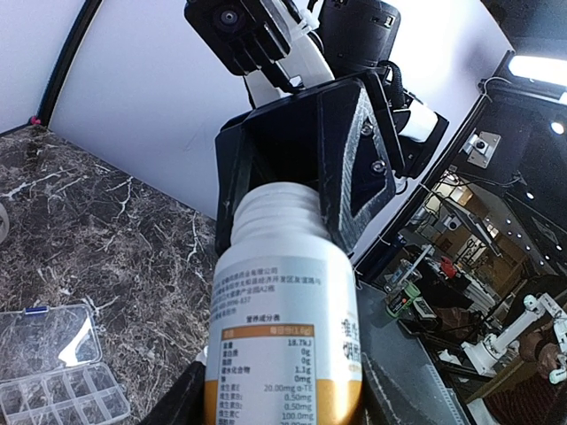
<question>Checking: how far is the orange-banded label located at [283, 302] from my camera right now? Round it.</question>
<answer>Roughly 0.08 meters.</answer>
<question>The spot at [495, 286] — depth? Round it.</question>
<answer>3.68 meters.</answer>
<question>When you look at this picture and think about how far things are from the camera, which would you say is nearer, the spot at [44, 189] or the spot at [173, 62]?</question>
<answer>Closer: the spot at [44, 189]</answer>
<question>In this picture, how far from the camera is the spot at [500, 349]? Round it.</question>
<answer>Estimated at 0.79 meters.</answer>
